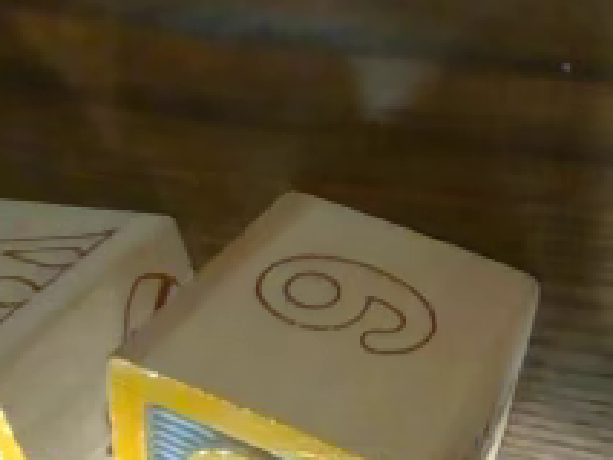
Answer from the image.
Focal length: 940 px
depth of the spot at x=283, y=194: 106 millimetres
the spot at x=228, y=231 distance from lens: 113 millimetres
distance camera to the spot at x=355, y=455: 79 millimetres
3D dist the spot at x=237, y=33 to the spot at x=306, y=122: 11 millimetres
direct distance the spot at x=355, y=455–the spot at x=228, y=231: 41 millimetres
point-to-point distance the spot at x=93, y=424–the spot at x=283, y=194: 32 millimetres
